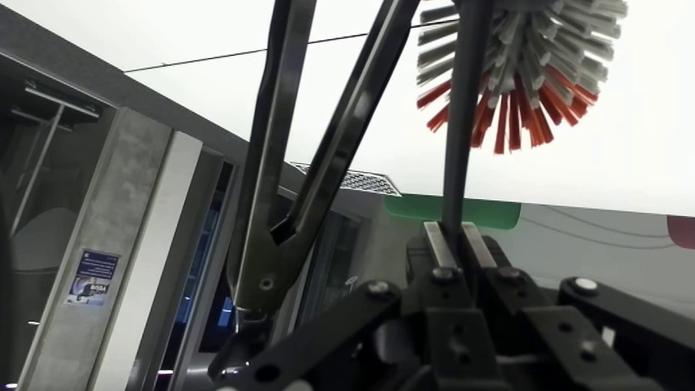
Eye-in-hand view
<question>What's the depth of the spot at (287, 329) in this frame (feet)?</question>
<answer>20.4 feet</answer>
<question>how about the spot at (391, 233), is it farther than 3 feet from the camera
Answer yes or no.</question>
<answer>Yes</answer>
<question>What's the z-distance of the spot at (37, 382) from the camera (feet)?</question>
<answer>11.5 feet</answer>
